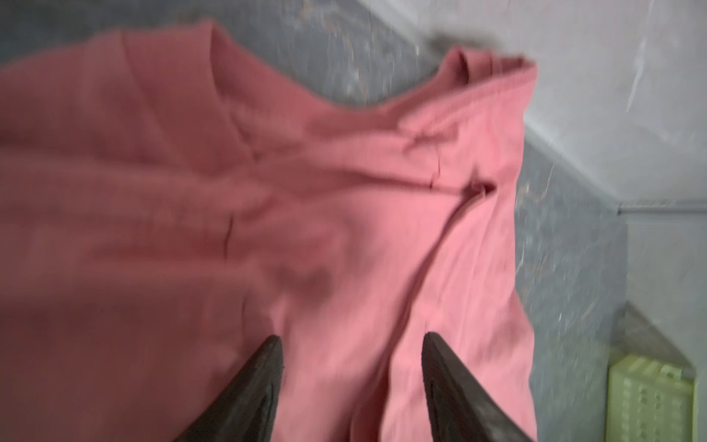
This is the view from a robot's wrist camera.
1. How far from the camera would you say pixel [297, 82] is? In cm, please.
It's about 10.9 cm away.
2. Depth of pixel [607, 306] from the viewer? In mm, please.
Close to 406 mm.
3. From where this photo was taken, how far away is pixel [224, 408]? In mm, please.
The depth is 61 mm.
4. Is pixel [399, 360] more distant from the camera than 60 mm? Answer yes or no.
yes
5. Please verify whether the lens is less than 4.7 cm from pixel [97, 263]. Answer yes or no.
no
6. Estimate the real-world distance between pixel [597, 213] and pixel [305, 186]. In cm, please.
Best guess: 48.5 cm.
